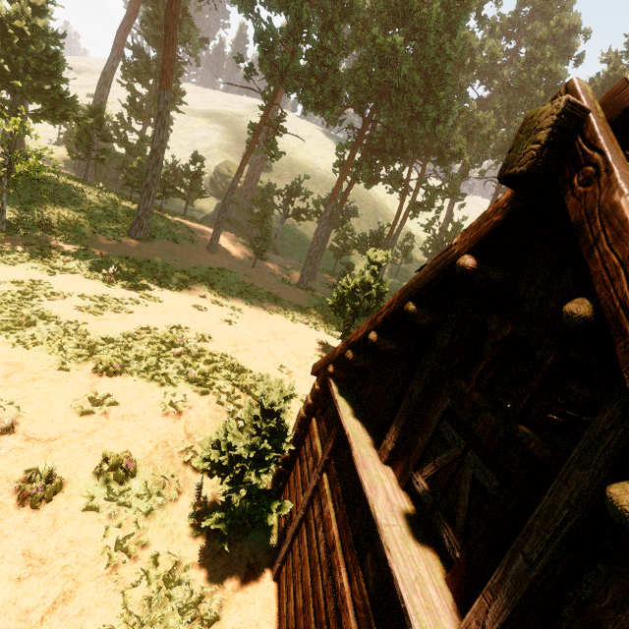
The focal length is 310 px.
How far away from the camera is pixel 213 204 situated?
148 feet

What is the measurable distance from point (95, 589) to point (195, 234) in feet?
80.6

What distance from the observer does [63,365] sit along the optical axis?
8.03m

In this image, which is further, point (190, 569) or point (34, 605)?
point (190, 569)

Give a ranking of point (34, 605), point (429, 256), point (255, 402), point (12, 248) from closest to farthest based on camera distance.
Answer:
point (34, 605) → point (255, 402) → point (12, 248) → point (429, 256)

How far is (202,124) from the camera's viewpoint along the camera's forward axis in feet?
212

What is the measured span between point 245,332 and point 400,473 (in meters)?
11.4

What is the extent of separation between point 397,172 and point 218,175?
90.6 feet

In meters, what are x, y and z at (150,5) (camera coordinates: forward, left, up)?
(33.19, 17.27, 32.62)

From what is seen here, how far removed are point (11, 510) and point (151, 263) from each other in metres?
15.8

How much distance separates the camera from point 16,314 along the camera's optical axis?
9.26m

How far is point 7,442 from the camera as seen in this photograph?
593 cm

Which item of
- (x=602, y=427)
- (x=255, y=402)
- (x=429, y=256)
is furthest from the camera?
(x=429, y=256)

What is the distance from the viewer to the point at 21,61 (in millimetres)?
16594

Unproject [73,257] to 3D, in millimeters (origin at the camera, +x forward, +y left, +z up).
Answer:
(15922, 12215, 2911)

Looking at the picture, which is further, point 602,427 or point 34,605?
point 34,605

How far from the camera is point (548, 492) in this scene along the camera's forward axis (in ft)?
7.29

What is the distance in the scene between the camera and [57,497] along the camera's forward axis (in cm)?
552

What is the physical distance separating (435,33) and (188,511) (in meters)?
31.0

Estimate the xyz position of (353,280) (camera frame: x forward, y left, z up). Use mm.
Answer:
(15266, -1884, 1646)

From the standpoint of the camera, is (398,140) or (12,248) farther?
(398,140)

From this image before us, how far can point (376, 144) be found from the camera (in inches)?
1052

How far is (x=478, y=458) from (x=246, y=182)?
3949 cm
